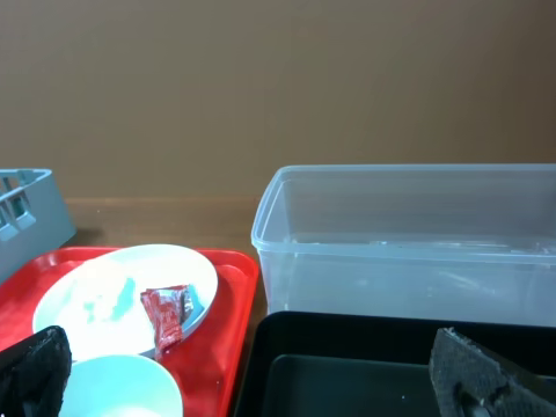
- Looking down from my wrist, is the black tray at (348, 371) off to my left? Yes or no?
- No.
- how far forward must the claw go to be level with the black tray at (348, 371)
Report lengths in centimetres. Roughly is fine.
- 15 centimetres.
